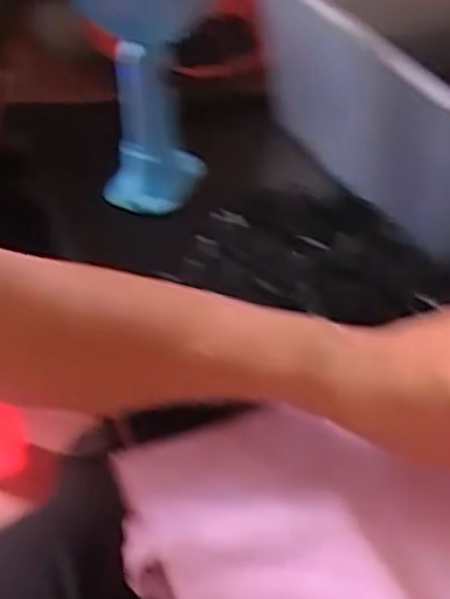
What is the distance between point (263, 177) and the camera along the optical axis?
585 millimetres

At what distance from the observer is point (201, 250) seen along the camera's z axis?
1.747 ft

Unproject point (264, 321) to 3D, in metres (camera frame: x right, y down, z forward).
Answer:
(0.020, 0.011, 0.384)

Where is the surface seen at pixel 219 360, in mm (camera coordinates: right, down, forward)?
(-3, 31, 381)

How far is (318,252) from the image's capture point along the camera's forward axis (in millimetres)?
513

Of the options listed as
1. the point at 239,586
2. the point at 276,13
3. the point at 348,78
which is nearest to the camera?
the point at 239,586

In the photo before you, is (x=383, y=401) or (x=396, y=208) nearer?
(x=383, y=401)

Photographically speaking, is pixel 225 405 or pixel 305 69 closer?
pixel 225 405

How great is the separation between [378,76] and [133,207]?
0.679 feet

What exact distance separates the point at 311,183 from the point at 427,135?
13.7cm

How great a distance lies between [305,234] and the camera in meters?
0.529

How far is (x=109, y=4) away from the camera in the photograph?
49.3 cm

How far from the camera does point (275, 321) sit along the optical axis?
1.257 ft

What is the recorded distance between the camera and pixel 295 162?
0.594 m

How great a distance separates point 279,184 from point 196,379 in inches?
8.98

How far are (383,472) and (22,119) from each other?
459 mm

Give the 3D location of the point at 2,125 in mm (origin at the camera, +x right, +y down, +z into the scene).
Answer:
(-203, -158, 686)

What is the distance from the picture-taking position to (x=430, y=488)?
1.307ft

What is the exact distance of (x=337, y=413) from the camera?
37.5cm

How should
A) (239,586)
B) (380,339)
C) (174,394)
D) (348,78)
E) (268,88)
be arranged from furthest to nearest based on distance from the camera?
1. (268,88)
2. (348,78)
3. (174,394)
4. (380,339)
5. (239,586)

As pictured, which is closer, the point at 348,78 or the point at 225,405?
the point at 225,405

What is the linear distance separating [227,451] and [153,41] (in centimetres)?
27.8
